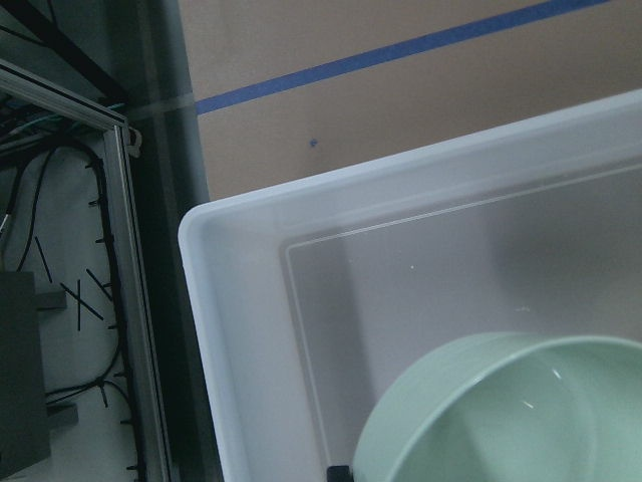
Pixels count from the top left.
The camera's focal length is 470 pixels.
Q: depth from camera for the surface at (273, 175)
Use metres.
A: That's 0.313 m.
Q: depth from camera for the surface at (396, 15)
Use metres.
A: That's 0.297 m.
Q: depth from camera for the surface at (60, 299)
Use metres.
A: That's 1.240 m.
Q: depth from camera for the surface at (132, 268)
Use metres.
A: That's 1.189 m.
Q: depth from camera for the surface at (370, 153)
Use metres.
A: That's 0.297 m.
